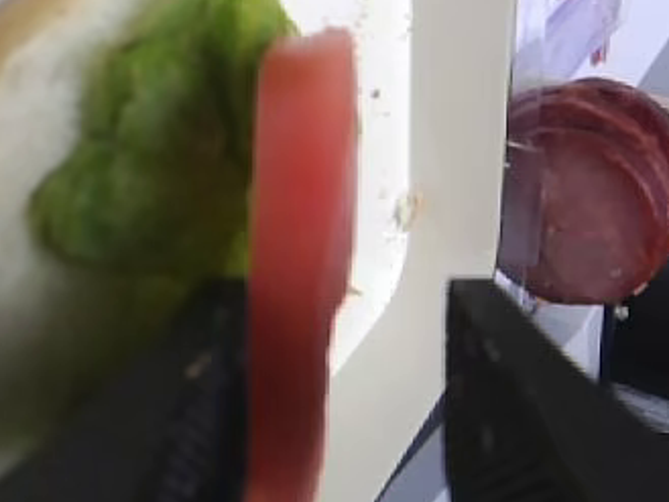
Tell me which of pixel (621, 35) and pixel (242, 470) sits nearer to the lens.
pixel (242, 470)
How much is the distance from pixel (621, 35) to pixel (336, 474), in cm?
28.3
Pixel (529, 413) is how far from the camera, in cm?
8.7
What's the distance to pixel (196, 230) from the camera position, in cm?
14.3
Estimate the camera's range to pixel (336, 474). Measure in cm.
24.7
